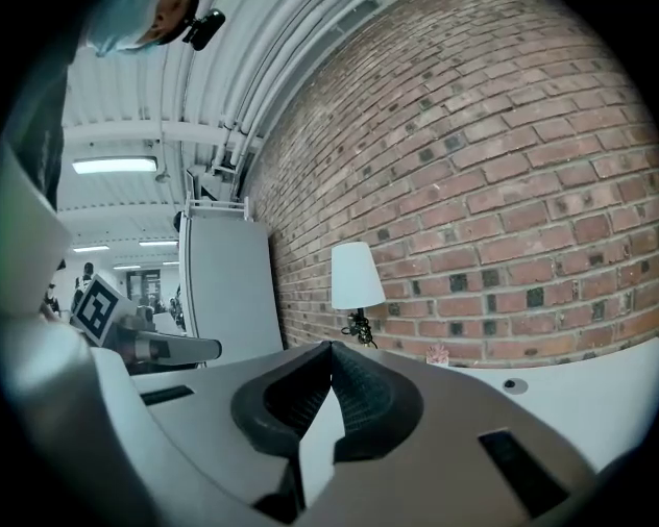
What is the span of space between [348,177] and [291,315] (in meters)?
0.844

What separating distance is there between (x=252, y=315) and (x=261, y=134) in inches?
75.30

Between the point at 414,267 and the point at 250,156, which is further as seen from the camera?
the point at 250,156

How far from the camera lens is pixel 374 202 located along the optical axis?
48.5 centimetres

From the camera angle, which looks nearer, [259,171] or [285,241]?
[285,241]

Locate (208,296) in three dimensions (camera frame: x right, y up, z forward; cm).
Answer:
(-67.7, -18.1, 74.6)

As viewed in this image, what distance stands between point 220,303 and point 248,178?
1.763m

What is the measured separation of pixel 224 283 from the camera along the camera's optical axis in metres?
0.821

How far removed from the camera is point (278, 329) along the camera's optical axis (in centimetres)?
98.3

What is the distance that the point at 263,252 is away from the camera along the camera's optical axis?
101.2 centimetres

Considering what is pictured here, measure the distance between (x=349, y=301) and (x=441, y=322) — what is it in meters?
0.250

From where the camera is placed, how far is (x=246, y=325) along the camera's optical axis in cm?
85.7

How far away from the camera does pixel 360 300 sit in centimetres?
38.5

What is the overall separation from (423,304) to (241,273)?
0.947 m

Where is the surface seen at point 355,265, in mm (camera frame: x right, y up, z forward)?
(66, -4, 405)

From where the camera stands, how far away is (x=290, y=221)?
3.037ft

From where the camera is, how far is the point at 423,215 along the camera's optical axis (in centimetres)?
37.3

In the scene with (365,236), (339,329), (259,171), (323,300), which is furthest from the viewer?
(259,171)

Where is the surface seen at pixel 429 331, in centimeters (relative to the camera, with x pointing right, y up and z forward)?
(27.2, -18.6, 36.9)

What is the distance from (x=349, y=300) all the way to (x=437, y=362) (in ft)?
0.867

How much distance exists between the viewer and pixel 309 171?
0.760m

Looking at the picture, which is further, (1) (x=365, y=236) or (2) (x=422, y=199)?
(1) (x=365, y=236)

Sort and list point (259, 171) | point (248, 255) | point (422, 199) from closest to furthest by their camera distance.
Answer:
point (422, 199)
point (248, 255)
point (259, 171)
